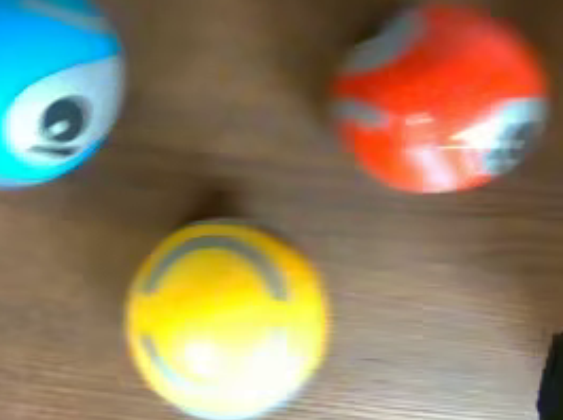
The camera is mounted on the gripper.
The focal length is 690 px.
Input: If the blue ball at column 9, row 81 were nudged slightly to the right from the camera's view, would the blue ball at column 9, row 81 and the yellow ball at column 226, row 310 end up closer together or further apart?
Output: closer together
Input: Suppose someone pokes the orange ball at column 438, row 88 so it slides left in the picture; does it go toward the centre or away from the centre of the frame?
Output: toward the centre
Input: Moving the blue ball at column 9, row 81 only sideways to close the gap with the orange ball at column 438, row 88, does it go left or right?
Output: right
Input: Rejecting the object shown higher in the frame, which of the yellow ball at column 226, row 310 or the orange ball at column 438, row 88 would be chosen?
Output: the yellow ball
